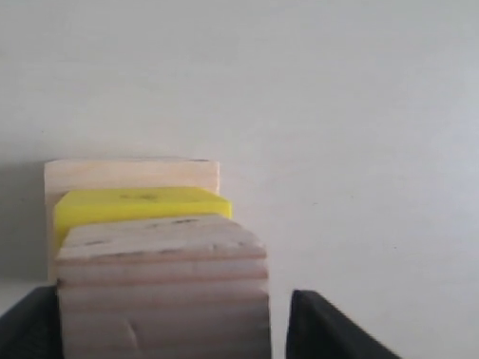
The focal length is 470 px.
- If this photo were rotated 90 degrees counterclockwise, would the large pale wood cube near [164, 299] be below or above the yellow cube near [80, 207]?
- above
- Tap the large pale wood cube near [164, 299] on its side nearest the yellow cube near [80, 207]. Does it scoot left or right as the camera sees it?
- right
